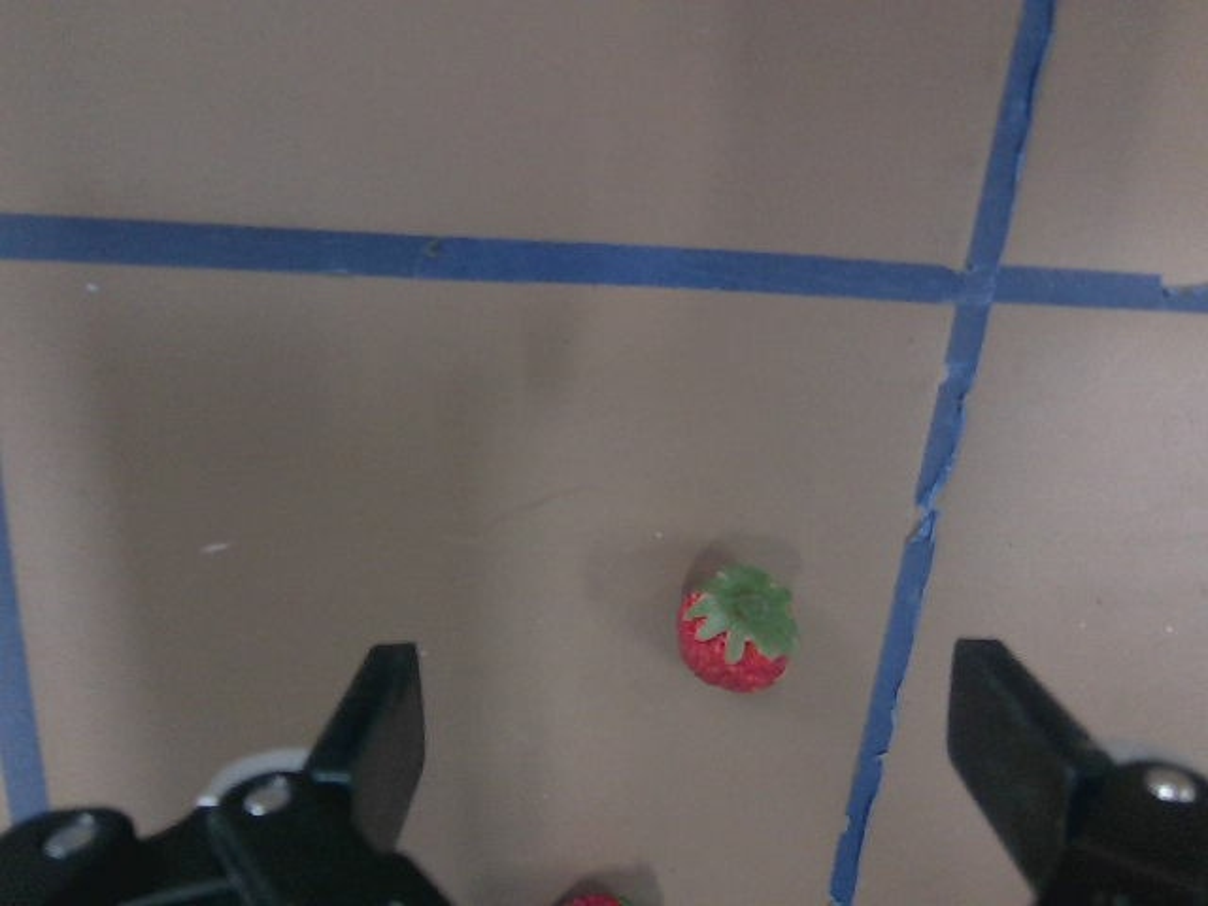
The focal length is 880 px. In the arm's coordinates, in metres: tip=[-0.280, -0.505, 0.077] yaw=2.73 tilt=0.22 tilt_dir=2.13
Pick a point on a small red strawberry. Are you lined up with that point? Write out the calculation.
Small red strawberry: pixel (737, 623)
Where the gripper would land: (614, 505)
Gap right in the picture ~ 0.025 m
Gap up in the picture ~ -0.023 m
Picture right, in the arm's axes = (cos(yaw), sin(yaw)) = (cos(2.73), sin(2.73)) = (-0.916, 0.400)
Picture up, in the arm's axes = (-sin(yaw), cos(yaw)) = (-0.400, -0.916)
Move = gap right * picture right + gap up * picture up = 0.025 * (-0.916, 0.400) + (-0.023) * (-0.400, -0.916) = (-0.014, 0.031) m
Goal = tip + move = (-0.280, -0.505) + (-0.014, 0.031) = (-0.294, -0.474) m
Length of the move = sqrt((-0.014)**2 + 0.031**2) = 0.034 m
Lined up (within 0.02 m)? 0.034 >= 0.02, so no
